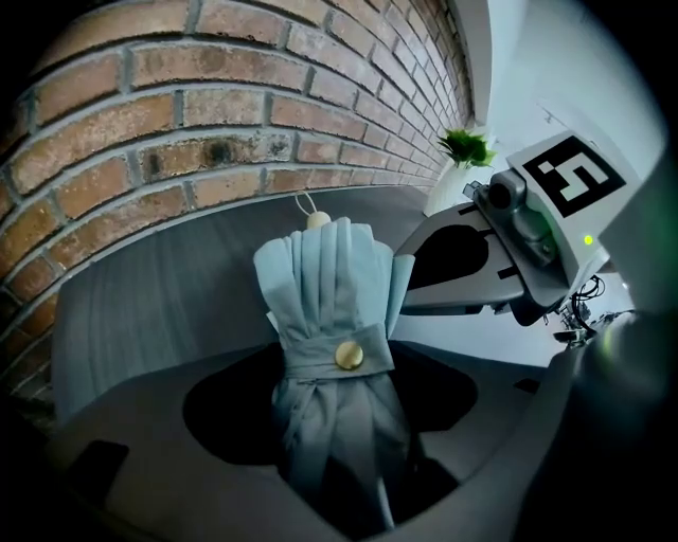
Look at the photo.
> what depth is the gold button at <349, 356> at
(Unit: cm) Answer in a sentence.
The depth of the gold button at <349, 356> is 8.1cm.
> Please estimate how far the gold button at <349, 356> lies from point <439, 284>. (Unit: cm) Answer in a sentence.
Point <439, 284> lies at a distance from the gold button at <349, 356> of about 7.6cm.
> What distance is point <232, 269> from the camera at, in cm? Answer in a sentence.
The range from the camera to point <232, 269> is 15.9cm.
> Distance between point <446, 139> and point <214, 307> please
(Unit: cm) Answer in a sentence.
Taking depth into account, point <446, 139> and point <214, 307> are 58.2cm apart.
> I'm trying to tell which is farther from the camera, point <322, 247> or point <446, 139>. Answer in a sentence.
Depth comparison of point <322, 247> and point <446, 139>: the farther is point <446, 139>.
